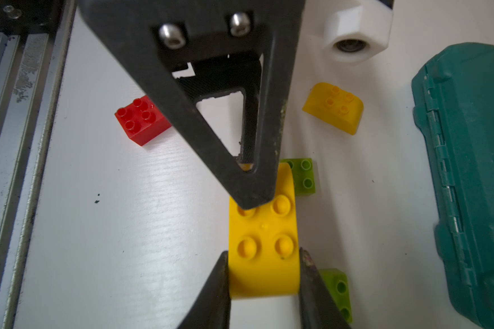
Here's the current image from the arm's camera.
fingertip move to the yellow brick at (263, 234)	left 0.1 centimetres, up 1.9 centimetres, forward 0.1 centimetres
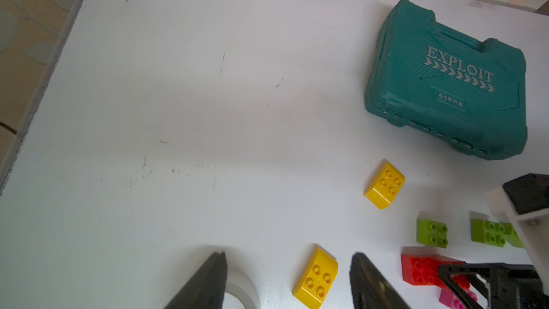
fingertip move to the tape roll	left 5.2 centimetres, down 12.9 centimetres, forward 6.6 centimetres
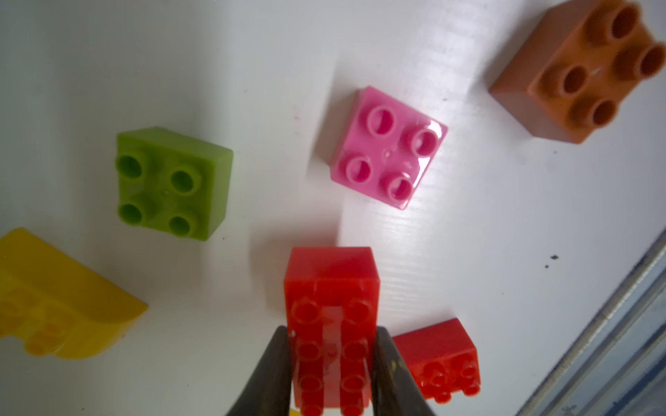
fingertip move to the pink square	right 2.1 centimetres, up 7.0 centimetres, forward 2.2 centimetres
